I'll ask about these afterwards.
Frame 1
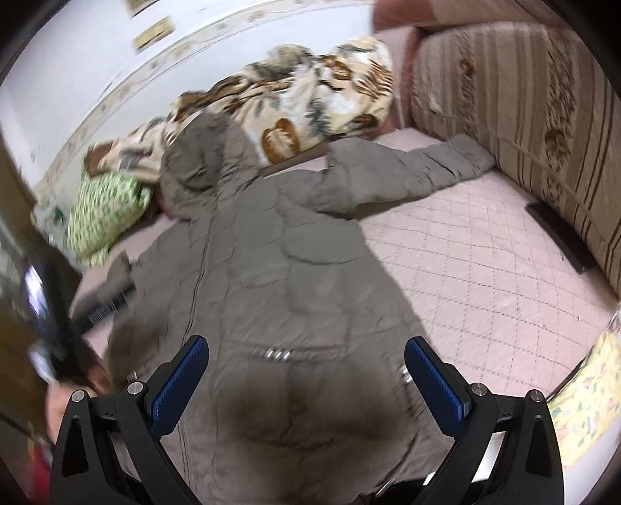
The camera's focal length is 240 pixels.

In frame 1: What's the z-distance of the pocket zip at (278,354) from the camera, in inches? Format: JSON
{"answer_in": 10.2}

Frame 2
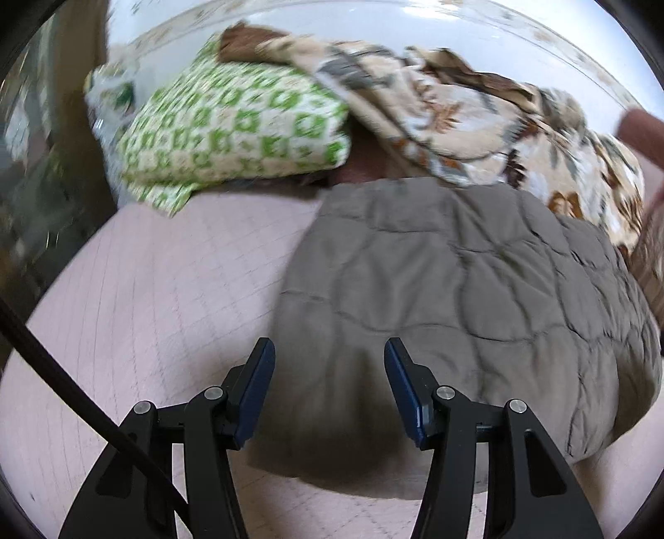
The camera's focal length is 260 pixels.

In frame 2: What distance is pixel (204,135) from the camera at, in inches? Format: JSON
{"answer_in": 12.9}

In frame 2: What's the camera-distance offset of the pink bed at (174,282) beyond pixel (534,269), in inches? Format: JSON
{"answer_in": 5.2}

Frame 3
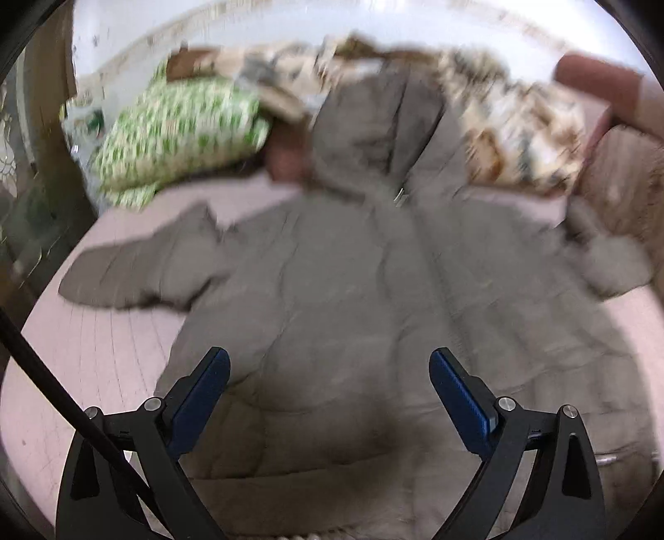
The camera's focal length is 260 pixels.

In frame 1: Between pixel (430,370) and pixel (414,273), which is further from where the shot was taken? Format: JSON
{"answer": "pixel (414,273)"}

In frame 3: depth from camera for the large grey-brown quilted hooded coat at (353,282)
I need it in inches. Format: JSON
{"answer_in": 11.1}

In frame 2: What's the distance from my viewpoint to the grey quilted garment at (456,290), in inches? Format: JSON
{"answer_in": 6.7}

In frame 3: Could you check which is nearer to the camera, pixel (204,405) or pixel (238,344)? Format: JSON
{"answer": "pixel (204,405)"}

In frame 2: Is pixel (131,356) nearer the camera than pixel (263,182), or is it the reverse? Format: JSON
{"answer": "pixel (131,356)"}

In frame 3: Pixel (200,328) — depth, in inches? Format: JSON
{"answer_in": 9.1}

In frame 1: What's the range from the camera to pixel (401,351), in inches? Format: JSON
{"answer_in": 8.7}

